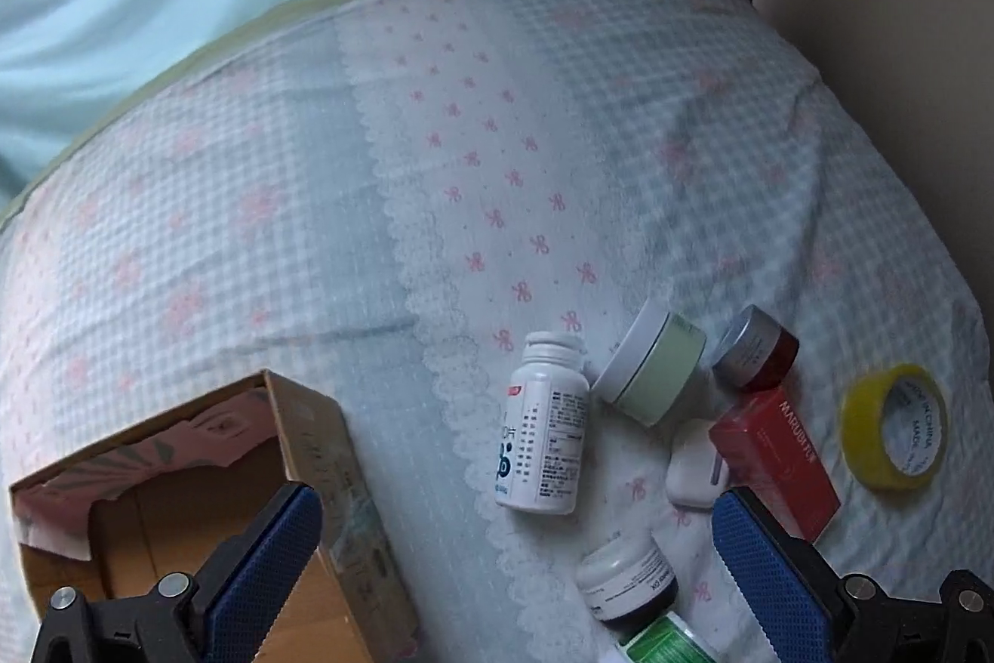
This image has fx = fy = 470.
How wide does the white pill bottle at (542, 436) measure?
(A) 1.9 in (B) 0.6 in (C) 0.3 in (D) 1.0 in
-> A
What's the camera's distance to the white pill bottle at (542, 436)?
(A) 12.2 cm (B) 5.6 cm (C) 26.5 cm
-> C
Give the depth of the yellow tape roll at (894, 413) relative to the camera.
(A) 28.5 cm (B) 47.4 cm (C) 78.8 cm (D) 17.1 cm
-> A
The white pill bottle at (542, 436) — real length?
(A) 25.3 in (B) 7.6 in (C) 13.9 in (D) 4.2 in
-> D
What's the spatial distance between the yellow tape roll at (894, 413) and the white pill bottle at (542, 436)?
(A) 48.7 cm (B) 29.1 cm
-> B
